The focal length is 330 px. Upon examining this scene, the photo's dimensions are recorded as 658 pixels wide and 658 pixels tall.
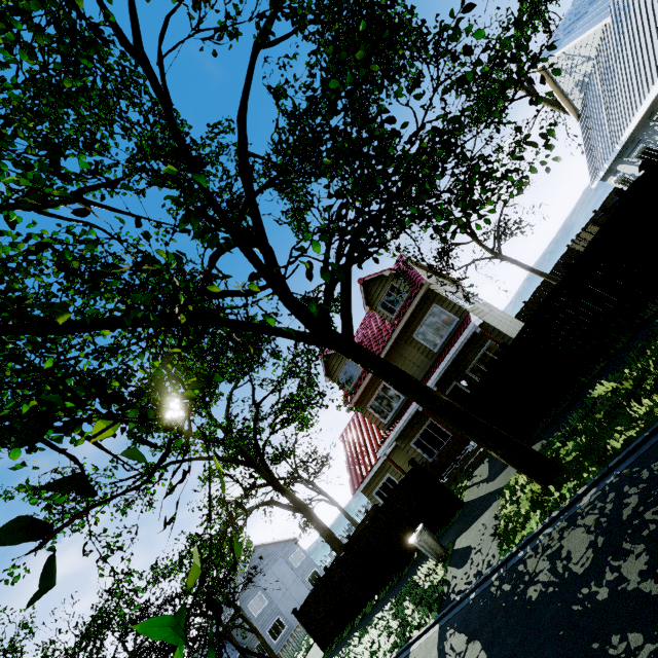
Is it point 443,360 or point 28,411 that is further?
point 443,360

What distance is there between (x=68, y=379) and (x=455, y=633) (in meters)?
8.32

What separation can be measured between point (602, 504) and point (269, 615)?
138 feet

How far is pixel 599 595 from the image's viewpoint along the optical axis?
4.00m

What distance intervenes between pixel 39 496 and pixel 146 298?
22038 mm

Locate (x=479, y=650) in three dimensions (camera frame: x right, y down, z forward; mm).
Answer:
(2470, 5268, 5395)

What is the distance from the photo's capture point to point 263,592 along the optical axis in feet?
119

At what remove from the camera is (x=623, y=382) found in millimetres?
6742

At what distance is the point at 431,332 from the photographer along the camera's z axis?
16.3 meters

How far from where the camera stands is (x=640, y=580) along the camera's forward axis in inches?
144

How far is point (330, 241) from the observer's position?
8594 mm

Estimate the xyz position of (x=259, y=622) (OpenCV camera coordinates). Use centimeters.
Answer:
(-717, 3033, 3400)

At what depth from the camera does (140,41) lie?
7.08m

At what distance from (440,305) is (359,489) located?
40.2 feet

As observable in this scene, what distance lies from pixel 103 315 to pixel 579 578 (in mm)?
10873

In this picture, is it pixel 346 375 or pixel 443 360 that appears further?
pixel 346 375

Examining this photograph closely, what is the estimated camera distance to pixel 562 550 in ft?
17.1

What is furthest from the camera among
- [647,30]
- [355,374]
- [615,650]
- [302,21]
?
[355,374]

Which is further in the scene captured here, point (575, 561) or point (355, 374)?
point (355, 374)

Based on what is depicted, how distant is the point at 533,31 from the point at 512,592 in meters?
15.5

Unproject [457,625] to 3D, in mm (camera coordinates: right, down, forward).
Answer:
(2576, 5969, 6621)

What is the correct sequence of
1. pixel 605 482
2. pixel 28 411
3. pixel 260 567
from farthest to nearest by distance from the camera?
1. pixel 260 567
2. pixel 605 482
3. pixel 28 411

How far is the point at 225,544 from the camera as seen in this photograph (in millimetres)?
15719
